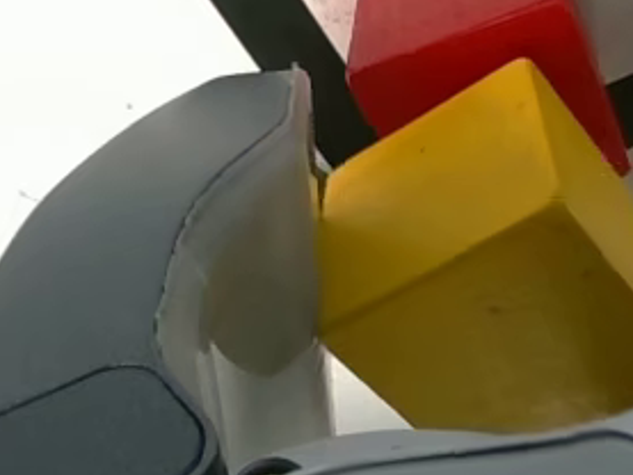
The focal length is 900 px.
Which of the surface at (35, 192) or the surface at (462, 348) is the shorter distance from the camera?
The surface at (462, 348).
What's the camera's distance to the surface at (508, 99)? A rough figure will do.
13 cm.
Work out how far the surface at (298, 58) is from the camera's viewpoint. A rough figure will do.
20 cm.
